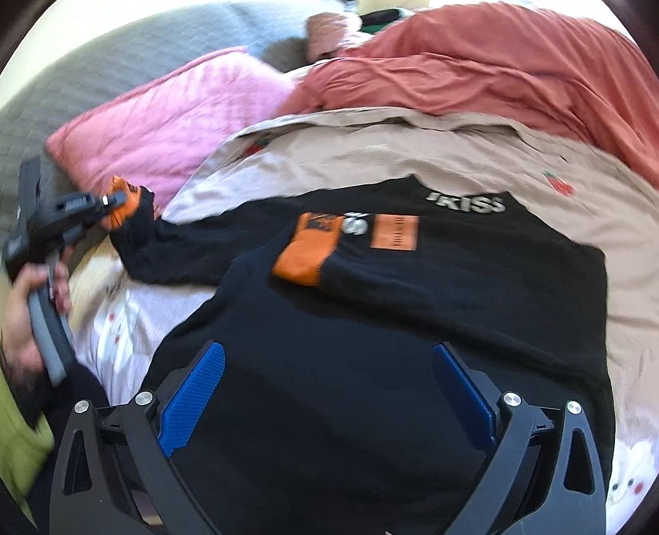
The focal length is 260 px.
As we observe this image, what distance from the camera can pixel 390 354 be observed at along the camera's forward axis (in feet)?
0.575

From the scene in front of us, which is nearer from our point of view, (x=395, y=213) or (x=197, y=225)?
(x=395, y=213)

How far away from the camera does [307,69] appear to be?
0.657 metres

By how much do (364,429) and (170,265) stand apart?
29.8 cm

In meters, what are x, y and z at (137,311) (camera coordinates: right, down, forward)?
(-0.241, 0.054, 0.253)

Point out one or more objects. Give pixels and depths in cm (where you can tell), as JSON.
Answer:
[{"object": "orange cuff", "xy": [129, 205], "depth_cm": 24.0}, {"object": "small black sweater", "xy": [372, 316], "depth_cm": 20.0}, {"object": "pink quilted pillow", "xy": [171, 119], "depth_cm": 45.3}, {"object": "grey quilted headboard", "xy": [100, 68]}, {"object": "rumpled red blanket", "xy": [498, 60]}, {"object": "white cartoon-print cloth", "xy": [133, 316], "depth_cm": 25.0}]

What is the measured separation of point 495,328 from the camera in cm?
16.9

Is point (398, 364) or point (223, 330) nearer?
point (398, 364)

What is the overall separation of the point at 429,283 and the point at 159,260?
0.338 meters

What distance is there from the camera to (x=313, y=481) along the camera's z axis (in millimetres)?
118

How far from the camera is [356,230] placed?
26.3 centimetres

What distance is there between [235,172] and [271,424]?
44.4 centimetres

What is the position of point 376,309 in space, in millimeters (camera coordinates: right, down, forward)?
(37, 33, 199)

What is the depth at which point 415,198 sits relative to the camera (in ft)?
0.932

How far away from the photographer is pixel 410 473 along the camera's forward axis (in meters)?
0.110

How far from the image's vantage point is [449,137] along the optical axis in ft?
1.292

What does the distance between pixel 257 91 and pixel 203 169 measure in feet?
0.968

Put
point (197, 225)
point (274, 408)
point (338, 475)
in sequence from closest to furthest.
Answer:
1. point (338, 475)
2. point (274, 408)
3. point (197, 225)
